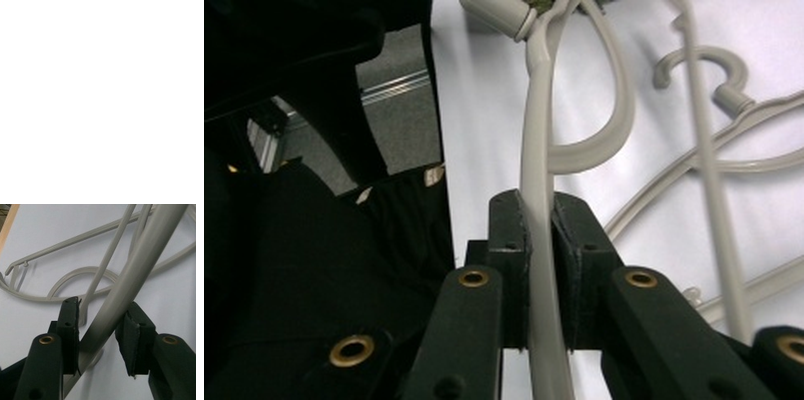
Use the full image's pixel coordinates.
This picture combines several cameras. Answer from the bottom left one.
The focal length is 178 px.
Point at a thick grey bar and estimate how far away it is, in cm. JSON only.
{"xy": [147, 253], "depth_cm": 7.6}
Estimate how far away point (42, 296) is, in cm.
29.2
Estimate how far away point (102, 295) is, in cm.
22.6
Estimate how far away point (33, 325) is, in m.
0.281
